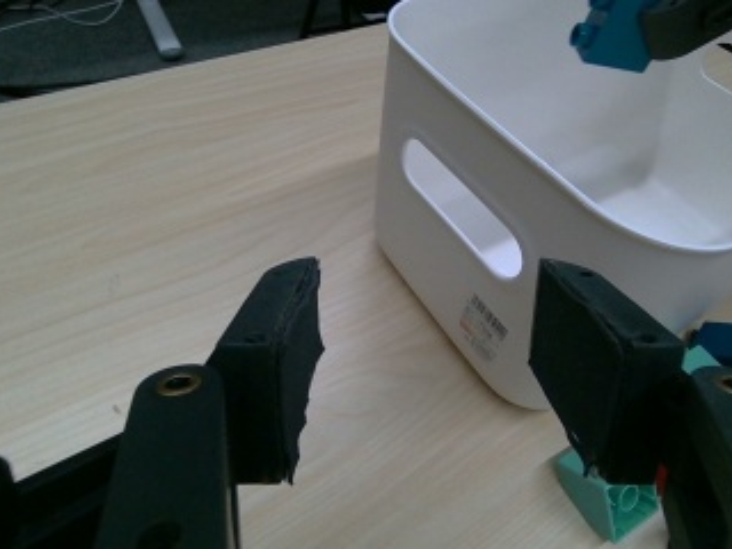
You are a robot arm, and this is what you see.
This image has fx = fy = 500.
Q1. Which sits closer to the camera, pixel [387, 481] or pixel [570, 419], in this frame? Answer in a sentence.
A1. Pixel [570, 419] is the nearer one.

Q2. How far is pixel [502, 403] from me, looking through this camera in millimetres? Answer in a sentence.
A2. Pixel [502, 403] sits about 271 mm away.

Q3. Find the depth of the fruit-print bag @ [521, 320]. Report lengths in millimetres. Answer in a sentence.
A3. I can't spot any fruit-print bag.

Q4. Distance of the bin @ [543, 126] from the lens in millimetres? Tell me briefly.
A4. About 373 mm.

